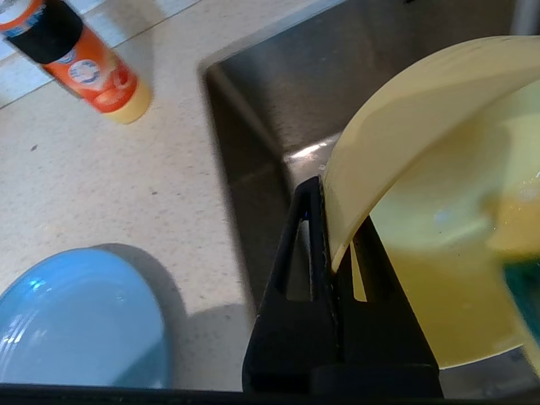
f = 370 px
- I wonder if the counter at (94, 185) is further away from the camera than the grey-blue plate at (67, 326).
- yep
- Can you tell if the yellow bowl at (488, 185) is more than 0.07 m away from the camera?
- yep
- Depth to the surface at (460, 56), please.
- 0.094 m
